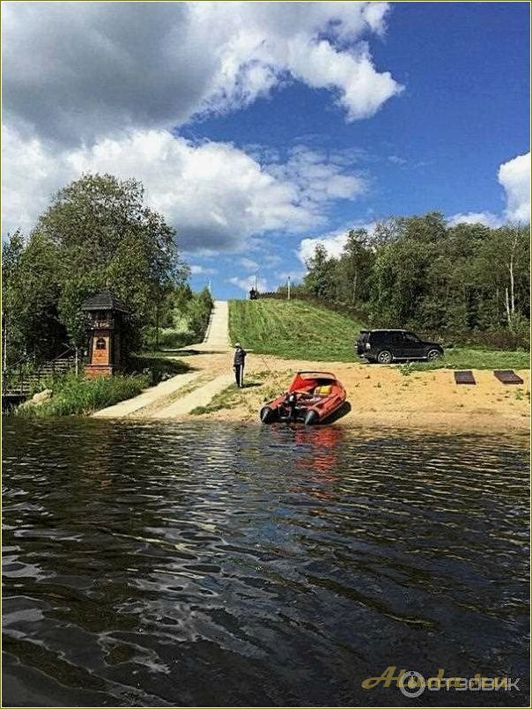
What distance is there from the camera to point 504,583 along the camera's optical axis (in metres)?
5.95

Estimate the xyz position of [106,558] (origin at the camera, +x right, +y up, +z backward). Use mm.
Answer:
(-1835, -2346, -6621)

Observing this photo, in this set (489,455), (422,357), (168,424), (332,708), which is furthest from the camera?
(422,357)

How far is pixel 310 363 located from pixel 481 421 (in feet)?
45.1

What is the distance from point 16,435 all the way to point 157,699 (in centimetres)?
1572

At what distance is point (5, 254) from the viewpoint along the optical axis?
35.6 meters

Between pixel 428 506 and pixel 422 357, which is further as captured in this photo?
pixel 422 357

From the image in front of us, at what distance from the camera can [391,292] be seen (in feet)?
195

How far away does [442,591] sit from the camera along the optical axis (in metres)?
5.79

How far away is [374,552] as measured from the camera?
6.92 meters

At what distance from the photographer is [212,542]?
7312 millimetres

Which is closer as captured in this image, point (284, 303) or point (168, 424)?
point (168, 424)

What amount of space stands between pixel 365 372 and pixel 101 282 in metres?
15.6

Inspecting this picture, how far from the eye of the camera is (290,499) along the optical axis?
31.2ft

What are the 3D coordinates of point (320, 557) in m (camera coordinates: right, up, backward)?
(0.63, -2.38, -6.73)

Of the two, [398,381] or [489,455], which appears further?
[398,381]

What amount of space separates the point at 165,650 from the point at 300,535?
3.28 m

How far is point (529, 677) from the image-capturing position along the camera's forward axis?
4.21m

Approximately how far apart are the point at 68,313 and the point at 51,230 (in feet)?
54.7

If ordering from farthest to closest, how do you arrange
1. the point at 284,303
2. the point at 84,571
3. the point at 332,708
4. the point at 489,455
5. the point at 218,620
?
the point at 284,303 > the point at 489,455 > the point at 84,571 > the point at 218,620 > the point at 332,708

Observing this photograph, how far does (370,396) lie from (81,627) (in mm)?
20375

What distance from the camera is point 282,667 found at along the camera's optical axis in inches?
169

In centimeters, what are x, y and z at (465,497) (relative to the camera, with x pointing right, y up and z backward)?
(336, -241, -973)
